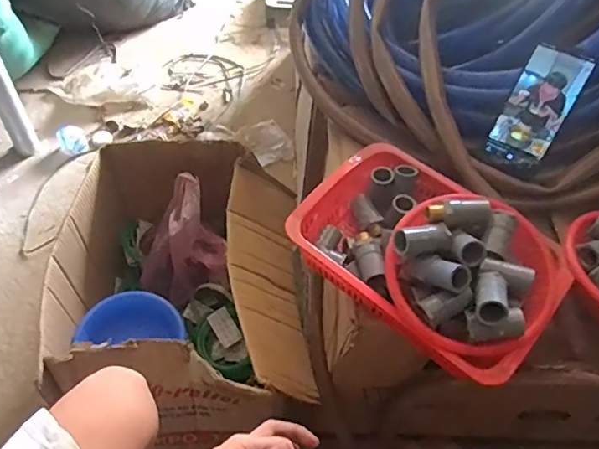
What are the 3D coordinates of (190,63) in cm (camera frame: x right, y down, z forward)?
(-34.9, -51.4, 168.2)

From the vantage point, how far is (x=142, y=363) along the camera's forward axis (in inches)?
28.24

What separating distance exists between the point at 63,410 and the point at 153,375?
25.9 centimetres

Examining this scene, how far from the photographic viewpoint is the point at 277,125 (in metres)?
1.487

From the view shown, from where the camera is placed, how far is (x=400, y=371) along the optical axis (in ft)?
2.390

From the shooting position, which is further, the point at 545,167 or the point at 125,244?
the point at 125,244

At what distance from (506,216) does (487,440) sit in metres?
0.556

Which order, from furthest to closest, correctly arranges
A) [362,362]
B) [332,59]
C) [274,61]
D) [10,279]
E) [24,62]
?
[274,61] > [24,62] > [10,279] > [332,59] > [362,362]

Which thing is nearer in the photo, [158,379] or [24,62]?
[158,379]

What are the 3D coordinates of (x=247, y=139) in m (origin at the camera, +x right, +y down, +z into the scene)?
(-0.146, -0.235, 1.465)

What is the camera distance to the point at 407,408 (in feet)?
3.042

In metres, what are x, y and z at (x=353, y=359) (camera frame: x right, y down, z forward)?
(0.069, 0.178, 0.692)

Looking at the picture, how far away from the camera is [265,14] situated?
185.1cm

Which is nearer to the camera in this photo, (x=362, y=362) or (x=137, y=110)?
(x=362, y=362)

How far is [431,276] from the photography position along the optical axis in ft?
1.785

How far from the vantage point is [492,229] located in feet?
1.874

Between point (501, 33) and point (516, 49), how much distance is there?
0.049 meters

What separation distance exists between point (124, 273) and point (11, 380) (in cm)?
30.5

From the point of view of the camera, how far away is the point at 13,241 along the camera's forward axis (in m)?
1.227

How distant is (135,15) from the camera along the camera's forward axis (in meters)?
1.714

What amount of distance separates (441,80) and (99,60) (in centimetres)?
126.6

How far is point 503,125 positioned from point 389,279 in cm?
29.3

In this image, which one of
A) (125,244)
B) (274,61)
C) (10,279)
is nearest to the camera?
(125,244)
